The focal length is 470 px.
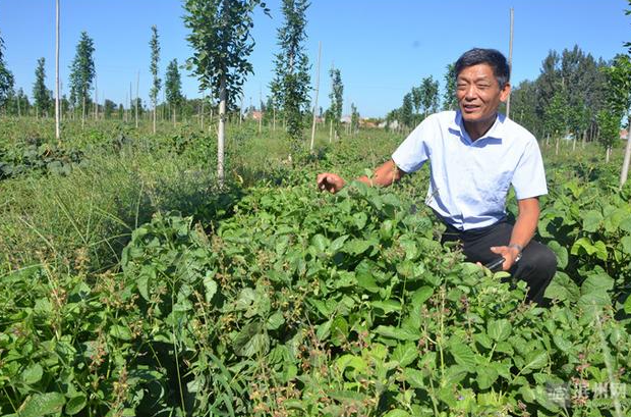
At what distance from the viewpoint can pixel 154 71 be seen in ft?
77.0

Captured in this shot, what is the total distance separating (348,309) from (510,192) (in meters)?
2.60

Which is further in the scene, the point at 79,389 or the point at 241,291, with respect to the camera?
the point at 241,291

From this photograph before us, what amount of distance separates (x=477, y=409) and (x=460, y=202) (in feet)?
5.64

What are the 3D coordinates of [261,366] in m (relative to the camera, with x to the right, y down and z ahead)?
(-0.20, 0.59, 1.75)

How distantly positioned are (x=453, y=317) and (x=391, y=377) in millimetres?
474

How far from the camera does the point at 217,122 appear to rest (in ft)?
23.1

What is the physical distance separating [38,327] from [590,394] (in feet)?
6.01

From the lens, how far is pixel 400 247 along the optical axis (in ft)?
6.31

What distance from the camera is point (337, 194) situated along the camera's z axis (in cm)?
232

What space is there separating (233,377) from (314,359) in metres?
0.36

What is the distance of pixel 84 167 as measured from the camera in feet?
17.5

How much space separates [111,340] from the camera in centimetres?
160

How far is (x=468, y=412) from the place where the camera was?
1454mm

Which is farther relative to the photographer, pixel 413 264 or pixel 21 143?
pixel 21 143

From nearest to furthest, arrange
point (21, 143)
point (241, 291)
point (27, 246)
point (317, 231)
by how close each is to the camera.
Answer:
point (241, 291) → point (317, 231) → point (27, 246) → point (21, 143)

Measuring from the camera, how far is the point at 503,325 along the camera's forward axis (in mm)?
1727

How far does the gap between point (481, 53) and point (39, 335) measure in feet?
8.18

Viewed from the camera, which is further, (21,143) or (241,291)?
(21,143)

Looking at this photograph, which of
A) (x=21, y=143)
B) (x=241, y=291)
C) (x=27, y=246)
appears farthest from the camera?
(x=21, y=143)

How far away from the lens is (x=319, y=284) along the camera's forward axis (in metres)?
1.88

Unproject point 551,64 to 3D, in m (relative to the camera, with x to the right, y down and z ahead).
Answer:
(30.54, -18.60, 60.29)

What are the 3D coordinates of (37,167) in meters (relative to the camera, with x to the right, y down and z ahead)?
(-3.61, -0.53, 6.09)
